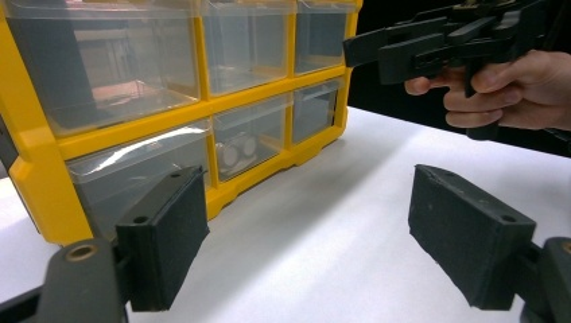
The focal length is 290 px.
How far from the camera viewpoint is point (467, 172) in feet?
1.351

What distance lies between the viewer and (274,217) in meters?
0.310

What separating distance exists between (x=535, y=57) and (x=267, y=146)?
259 millimetres

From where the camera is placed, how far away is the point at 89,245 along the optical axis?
63mm

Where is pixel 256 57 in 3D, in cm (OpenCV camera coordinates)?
(-2.8, -10.7, 29.9)

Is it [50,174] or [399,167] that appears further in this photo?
[399,167]

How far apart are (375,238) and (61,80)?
11.00 inches

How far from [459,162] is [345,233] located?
262 millimetres

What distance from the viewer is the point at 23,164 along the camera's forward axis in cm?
16.5

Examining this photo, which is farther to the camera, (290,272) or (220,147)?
(220,147)

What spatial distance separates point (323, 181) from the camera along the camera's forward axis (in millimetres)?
377

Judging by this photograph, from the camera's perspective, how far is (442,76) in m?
0.264

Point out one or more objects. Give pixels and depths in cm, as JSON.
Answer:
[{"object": "organizer", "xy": [167, 101], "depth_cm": 23.8}]

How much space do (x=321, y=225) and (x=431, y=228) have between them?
217mm

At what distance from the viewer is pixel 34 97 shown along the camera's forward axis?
0.158 m

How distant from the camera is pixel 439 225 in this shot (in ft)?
0.280

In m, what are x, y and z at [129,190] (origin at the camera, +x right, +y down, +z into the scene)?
(-0.127, 0.024, 0.240)

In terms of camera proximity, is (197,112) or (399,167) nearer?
(197,112)
